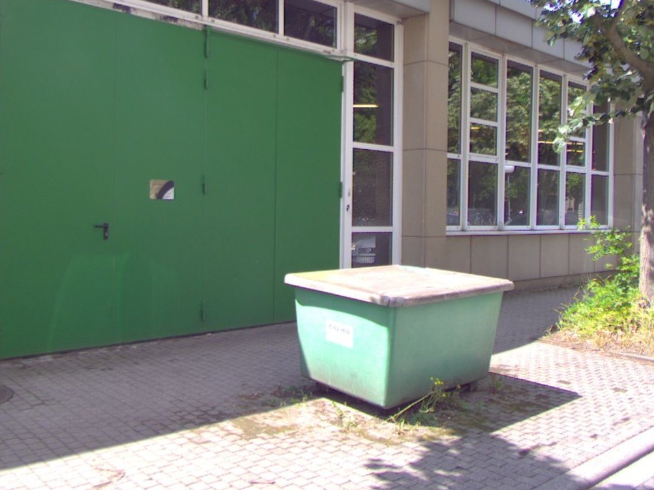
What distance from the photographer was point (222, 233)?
7529 mm

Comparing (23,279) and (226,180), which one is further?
(226,180)

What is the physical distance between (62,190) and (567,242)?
34.1ft

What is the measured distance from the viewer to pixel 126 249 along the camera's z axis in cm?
664

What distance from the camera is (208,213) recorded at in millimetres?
7383

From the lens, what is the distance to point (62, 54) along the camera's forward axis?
604 centimetres

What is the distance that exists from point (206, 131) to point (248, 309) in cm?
214

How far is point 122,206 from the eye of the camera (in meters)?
6.61

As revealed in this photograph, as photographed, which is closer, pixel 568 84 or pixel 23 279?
pixel 23 279

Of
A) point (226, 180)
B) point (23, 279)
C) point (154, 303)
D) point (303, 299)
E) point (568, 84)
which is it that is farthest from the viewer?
point (568, 84)

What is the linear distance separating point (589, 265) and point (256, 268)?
886cm

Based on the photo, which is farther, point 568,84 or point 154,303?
point 568,84

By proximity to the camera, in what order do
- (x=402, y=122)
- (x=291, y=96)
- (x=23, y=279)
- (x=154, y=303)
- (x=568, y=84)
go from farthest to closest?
(x=568, y=84)
(x=402, y=122)
(x=291, y=96)
(x=154, y=303)
(x=23, y=279)

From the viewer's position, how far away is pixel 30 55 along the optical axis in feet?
19.0

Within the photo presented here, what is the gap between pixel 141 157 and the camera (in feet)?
22.1

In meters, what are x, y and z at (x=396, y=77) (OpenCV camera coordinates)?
(1.01, -2.40, 9.72)

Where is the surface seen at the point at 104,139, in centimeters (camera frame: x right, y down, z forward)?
(-228, -104, 639)

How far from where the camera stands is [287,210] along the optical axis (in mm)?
8223

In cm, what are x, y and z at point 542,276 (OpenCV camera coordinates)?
(402, 55, 1281)

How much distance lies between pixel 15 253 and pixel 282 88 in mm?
3821

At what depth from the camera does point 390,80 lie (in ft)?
33.1

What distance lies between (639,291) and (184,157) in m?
5.45

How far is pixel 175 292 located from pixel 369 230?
10.9ft
